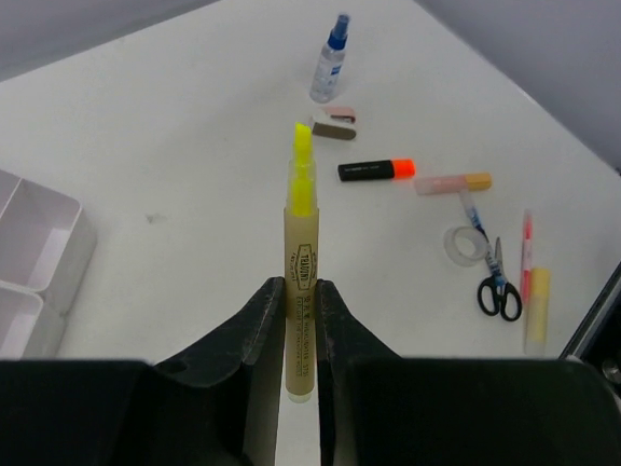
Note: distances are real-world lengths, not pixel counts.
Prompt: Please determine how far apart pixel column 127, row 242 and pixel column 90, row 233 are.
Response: They're about 4.0 cm apart.

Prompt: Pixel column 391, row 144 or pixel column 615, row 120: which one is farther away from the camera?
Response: I'd go with pixel column 615, row 120.

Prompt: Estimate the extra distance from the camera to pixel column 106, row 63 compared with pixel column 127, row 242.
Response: 10.1 cm more distance.

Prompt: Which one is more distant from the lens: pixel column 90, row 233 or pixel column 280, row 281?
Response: Probably pixel column 90, row 233.

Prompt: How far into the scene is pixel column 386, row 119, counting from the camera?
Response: I'd estimate 62.1 cm.

